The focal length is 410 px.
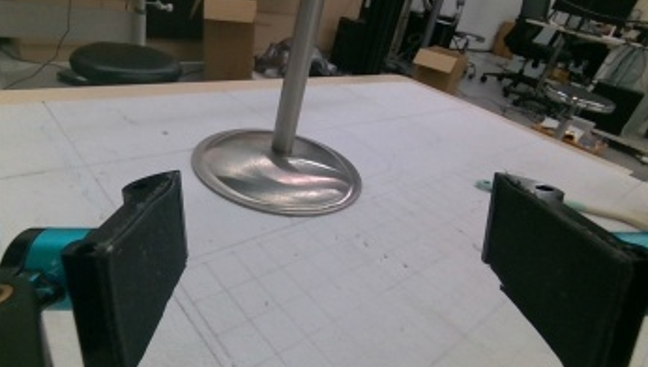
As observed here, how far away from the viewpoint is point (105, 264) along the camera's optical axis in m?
0.060

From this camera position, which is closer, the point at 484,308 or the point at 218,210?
the point at 484,308

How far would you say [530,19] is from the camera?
3472mm

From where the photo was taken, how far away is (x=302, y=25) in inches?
11.59

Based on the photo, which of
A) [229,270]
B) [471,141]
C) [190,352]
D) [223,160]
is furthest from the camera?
[471,141]

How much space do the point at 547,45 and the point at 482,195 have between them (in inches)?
149.49

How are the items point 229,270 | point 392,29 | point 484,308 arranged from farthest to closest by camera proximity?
point 392,29 → point 484,308 → point 229,270

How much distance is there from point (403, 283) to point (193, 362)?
13.7 cm

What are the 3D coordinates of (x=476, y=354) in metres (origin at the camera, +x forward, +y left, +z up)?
(0.224, -0.081, -0.091)

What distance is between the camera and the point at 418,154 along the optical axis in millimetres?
456

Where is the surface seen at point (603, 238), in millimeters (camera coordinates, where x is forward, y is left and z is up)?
(70, -46, -9)

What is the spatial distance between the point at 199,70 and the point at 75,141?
7.338 feet

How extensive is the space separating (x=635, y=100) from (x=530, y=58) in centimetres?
89.3

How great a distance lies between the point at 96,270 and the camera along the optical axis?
60 millimetres

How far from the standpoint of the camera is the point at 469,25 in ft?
12.502

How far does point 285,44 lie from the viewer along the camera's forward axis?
252.9cm

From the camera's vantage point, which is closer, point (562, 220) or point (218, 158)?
point (562, 220)

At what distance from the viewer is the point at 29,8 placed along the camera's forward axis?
4.874 feet

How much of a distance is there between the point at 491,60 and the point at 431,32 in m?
0.810

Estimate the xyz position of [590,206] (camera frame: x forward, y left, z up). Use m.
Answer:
(0.435, -0.273, -0.024)

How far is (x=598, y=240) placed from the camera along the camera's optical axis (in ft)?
0.229

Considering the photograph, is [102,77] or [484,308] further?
[102,77]

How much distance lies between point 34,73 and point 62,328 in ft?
6.546
